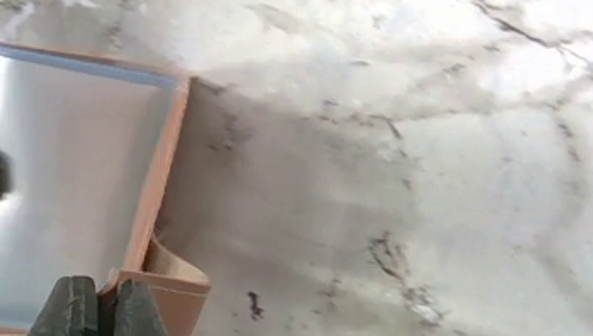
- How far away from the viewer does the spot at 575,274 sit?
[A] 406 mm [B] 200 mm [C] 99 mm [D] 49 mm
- [B]
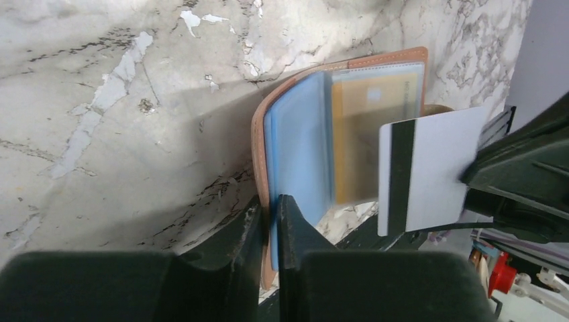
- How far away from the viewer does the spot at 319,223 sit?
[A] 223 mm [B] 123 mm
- [A]
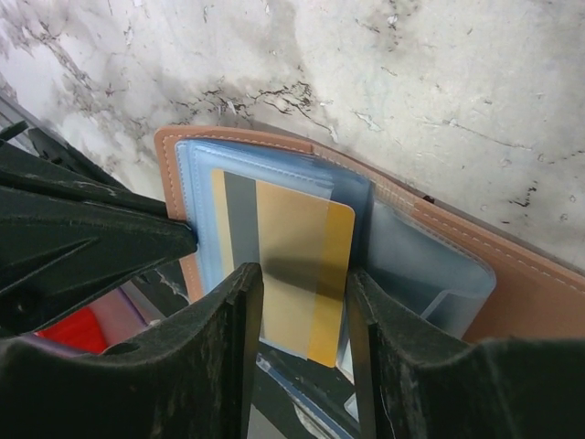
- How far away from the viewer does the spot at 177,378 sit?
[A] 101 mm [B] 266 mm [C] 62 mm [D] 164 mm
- [C]
